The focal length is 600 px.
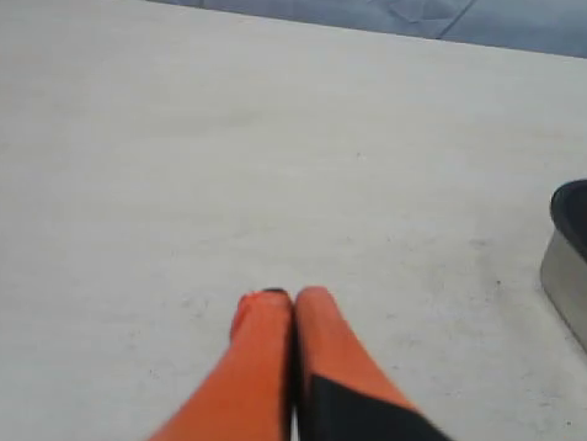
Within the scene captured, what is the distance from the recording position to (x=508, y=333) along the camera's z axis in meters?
0.368

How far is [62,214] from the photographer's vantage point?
39.6 centimetres

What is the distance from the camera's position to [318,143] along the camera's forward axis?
0.487m

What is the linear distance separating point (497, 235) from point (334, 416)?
1.251 ft

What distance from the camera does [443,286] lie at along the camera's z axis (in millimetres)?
389

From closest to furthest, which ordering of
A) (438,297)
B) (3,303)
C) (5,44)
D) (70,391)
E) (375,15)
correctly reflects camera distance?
(70,391) < (3,303) < (438,297) < (5,44) < (375,15)

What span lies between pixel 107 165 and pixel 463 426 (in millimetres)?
289

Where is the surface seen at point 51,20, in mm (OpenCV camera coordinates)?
(-240, -198, 588)

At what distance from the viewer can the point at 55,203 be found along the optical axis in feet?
1.323

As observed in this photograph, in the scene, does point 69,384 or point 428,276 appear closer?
point 69,384

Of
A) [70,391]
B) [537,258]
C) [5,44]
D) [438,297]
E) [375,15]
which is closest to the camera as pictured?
[70,391]

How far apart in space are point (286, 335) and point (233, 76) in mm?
480

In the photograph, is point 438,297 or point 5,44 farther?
point 5,44

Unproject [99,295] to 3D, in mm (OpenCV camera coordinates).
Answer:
(-112, 43, 354)

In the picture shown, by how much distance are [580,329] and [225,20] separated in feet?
1.496

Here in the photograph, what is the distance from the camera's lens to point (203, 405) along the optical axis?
78mm

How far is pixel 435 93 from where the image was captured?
1.870ft

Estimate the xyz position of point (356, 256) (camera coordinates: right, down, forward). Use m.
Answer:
(0.041, 0.024, 0.399)

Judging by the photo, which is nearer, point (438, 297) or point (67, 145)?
point (438, 297)

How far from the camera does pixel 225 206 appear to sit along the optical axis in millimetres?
420

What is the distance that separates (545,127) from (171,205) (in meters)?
0.345

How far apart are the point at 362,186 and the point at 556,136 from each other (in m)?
0.206

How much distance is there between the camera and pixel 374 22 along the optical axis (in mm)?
713
